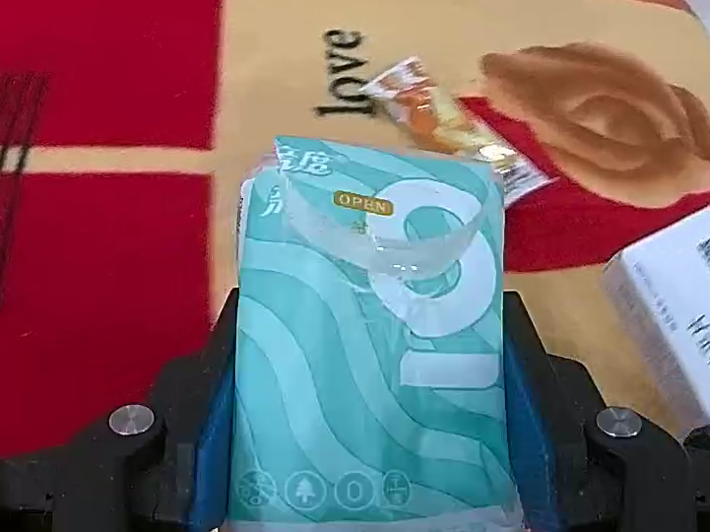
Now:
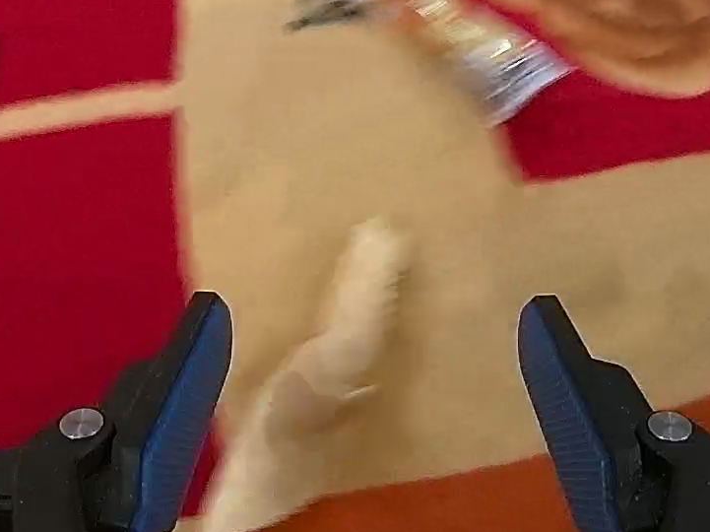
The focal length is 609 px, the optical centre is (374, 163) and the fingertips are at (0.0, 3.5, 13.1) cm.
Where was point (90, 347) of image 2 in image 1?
[120, 373]
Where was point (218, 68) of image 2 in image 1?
[249, 141]
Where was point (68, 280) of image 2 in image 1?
[104, 311]
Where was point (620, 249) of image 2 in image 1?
[582, 337]
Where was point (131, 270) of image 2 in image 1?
[162, 310]
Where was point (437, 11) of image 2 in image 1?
[443, 116]
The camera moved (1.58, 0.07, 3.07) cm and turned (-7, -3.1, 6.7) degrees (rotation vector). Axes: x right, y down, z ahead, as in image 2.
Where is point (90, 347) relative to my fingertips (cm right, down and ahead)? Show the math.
Same point in image 1: (120, 373)
Lens distortion: large, but it has little effect on this depth
With the camera's turn undone = (120, 373) rotated by (7, 3.1, -6.7) degrees = (186, 314)
Parallax in x = 186 − 90 = 96 px
Pixels from centre = 186 − 374 = -188 px
Depth = (focal length × move right − pixels from centre × move ahead) / parallax = (609 × 1.58 − (-188) × 3.07) / 96 = (962.22 − (-577.16)) / 96 = 1539.38 / 96 = 16.0 cm
Right of the camera ≈ -8.4 cm
Down from the camera ≈ 5.4 cm
Offset = (right, down, depth) − fingertips = (-8.4, 5.4, 16.0) − (0.0, 3.5, 13.1) = (-8.4, 1.9, 2.9) cm
Would the fingertips close on that exact spot? no
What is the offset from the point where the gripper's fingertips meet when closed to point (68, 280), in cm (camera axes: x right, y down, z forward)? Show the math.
Same point in image 1: (104, 311)
Lens distortion: too large to triangulate
Depth ≈ 16.0 cm
Right of the camera ≈ -9.0 cm
Down from the camera ≈ 3.4 cm
Offset = (right, down, depth) − fingertips = (-9.0, 3.4, 16.0) − (0.0, 3.5, 13.1) = (-9.0, -0.1, 2.9) cm
Would the fingertips close on that exact spot? no
